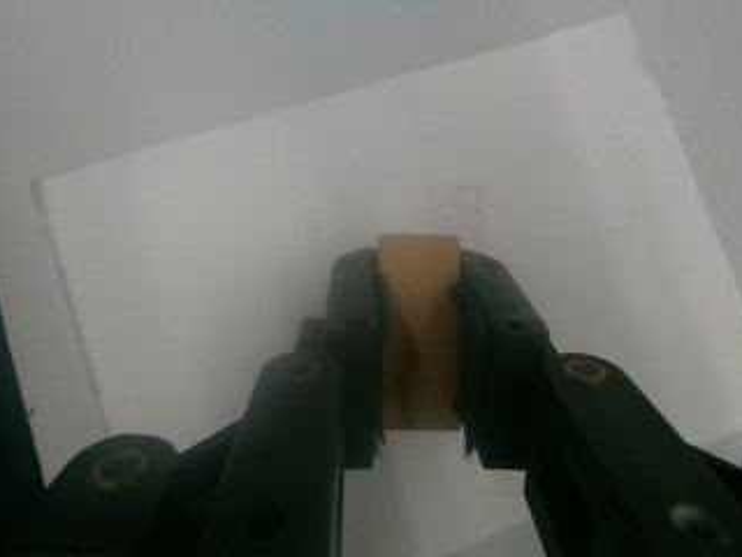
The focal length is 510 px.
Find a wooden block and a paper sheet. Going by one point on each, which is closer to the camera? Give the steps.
Wooden block: pixel (418, 258), depth ≈ 9.1 cm
Paper sheet: pixel (508, 147), depth ≈ 12.2 cm
Depths: 9.1 < 12.2
Closer to the camera: wooden block
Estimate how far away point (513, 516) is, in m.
0.111
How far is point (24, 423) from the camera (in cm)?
10.4
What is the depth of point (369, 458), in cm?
7.8
